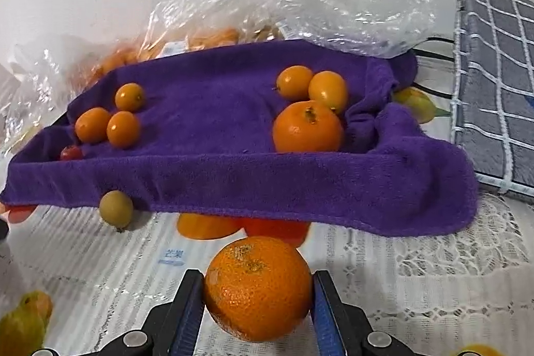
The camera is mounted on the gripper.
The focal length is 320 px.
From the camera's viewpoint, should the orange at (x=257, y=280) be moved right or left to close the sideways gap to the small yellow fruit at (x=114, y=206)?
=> Left
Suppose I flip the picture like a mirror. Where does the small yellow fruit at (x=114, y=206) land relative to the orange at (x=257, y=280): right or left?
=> Right
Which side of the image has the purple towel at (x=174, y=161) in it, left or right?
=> Left
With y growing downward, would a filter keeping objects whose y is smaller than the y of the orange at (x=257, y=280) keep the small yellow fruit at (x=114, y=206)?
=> Yes
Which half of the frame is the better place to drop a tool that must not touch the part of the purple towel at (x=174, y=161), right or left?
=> Right
